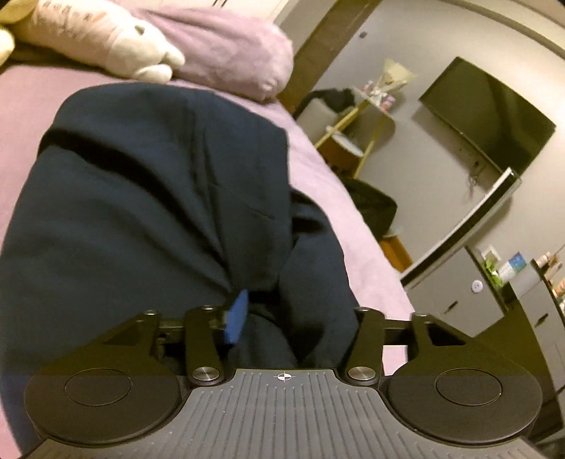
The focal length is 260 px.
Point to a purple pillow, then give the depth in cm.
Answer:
[226, 49], 58.0 cm

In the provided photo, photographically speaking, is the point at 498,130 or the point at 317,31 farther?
the point at 317,31

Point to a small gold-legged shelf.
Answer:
[367,117]

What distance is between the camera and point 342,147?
6.579 feet

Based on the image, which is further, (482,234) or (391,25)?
(391,25)

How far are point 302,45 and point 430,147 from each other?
257.5 cm

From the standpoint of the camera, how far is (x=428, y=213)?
1.655m

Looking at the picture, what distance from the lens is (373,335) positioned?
0.081 meters

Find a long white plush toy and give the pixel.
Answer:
[105, 38]

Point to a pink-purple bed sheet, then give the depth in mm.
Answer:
[353,219], 577 mm

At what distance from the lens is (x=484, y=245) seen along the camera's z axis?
49.69 inches

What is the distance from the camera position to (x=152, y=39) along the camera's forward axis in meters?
0.410

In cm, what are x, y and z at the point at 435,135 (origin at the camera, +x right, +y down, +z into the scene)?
(110.5, -72.6, 162.2)

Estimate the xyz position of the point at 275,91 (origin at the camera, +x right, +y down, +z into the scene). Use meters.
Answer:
(-0.031, -0.444, 0.746)

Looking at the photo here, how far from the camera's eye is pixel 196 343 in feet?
0.243

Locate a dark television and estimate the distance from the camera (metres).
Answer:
[491,117], 1.171 metres

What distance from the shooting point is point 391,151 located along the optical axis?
1935 mm

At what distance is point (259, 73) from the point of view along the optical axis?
0.655m

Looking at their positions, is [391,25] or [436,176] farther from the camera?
[391,25]

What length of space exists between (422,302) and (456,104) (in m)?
1.328

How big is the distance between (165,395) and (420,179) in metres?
2.000

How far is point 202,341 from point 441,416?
70mm
